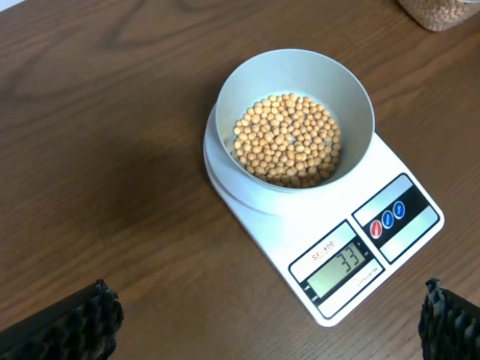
How far must I translate sideways so my jaws align with the white scale at pixel (x=338, y=234) (cm)? Leave out the unit. Positive means right.
5.7

How far must I translate sideways so my jaws align with the bowl at pixel (x=281, y=72) (cm)? Leave out the unit. Positive means right.
0.7

How much distance separates the camera from the white scale at pixel (x=338, y=234) (cm)? Leave out the unit.
29.1

Looking at this wrist-camera photo, should the end effector go up or down to be pointed right at the bowl at pixel (x=281, y=72)?
up

Estimate how much forward motion is left before the fingertips draw level with the bowl at pixel (x=281, y=72). Use cm. Leave out the unit.
22.9

